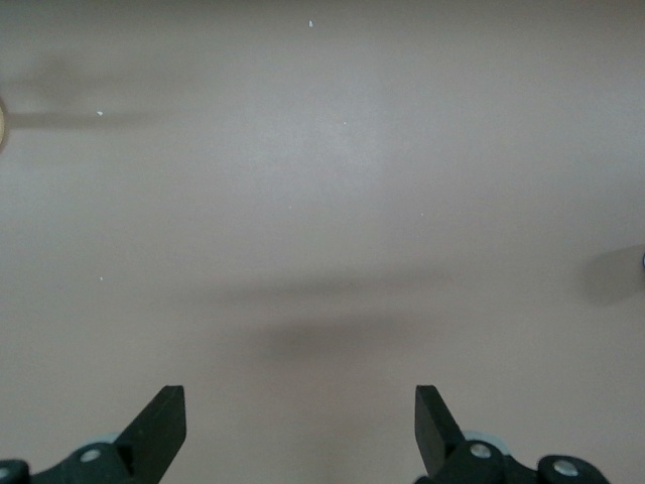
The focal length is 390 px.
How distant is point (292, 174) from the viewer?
57.1cm

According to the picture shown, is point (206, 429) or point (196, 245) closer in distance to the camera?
point (196, 245)

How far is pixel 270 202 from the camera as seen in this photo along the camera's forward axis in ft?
1.89

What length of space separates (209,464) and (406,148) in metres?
0.59

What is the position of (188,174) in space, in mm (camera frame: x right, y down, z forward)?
(-201, -105, 572)

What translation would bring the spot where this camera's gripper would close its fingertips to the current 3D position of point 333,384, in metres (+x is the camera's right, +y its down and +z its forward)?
(0.022, 0.157, 0.454)

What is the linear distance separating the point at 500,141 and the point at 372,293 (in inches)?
11.45

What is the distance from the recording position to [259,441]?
633 millimetres

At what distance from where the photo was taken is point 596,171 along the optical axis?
568mm

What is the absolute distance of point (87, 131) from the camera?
1.848ft

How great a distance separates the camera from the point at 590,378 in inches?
24.23

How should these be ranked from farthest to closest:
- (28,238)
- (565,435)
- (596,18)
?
1. (565,435)
2. (28,238)
3. (596,18)

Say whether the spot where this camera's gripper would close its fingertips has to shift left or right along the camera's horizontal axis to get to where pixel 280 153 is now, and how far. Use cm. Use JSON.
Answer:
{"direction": "left", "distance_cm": 5.5}

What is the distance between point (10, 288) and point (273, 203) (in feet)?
1.41

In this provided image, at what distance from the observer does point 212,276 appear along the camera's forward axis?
59.4cm

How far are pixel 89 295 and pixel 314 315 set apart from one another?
35.0cm

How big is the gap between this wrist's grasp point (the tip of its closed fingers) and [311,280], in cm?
43.0

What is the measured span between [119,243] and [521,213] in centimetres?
60.5

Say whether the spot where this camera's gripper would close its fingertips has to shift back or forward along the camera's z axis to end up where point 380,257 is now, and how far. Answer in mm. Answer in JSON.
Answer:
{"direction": "forward", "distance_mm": 424}

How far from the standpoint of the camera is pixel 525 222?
22.83 inches

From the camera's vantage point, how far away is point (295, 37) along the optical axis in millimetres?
544

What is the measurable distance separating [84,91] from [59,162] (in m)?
0.11

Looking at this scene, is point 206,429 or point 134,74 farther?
point 206,429

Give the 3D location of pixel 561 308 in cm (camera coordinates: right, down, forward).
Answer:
(36.5, 9.5, 59.9)

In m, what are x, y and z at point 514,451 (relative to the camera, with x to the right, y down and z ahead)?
(0.309, 0.335, 0.632)

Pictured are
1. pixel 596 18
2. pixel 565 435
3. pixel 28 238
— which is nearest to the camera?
pixel 596 18
